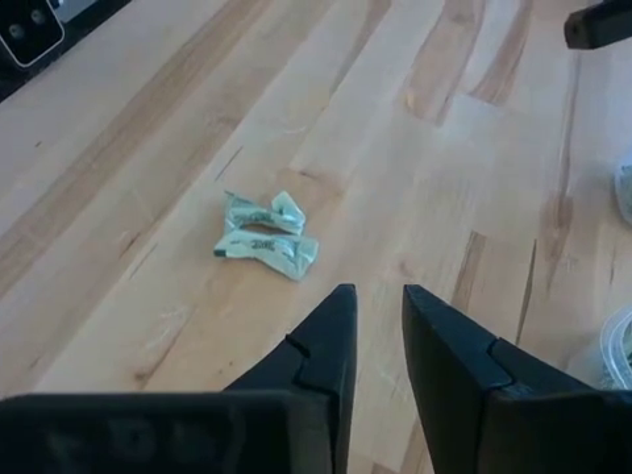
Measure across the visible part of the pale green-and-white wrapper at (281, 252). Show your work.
Actual span: about 5.1 cm
Endpoints: (225, 235), (312, 262)
Apparent span = sqrt((312 - 225)^2 + (262 - 235)^2) = 91 px
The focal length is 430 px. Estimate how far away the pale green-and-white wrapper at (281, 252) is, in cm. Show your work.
Depth = focal length * actual span / apparent span = 430 * 5.1 / 91 = 24.1 cm
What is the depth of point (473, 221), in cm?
29.1
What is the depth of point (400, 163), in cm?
30.7
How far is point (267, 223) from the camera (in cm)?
25.6
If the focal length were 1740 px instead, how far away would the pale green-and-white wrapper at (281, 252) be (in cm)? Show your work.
Depth = focal length * actual span / apparent span = 1740 * 5.1 / 91 = 97.5 cm
